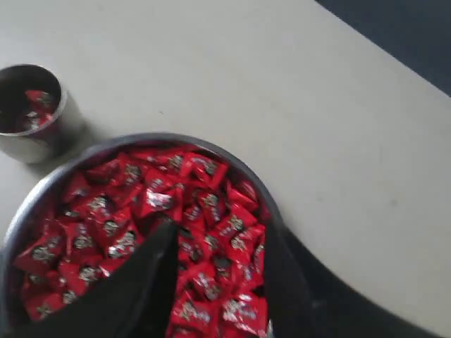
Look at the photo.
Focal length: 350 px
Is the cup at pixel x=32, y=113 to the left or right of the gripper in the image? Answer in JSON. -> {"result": "left"}
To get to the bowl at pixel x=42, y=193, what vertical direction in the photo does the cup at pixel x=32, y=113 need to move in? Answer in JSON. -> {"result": "down"}
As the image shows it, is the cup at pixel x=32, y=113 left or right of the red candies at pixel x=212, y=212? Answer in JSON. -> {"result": "left"}
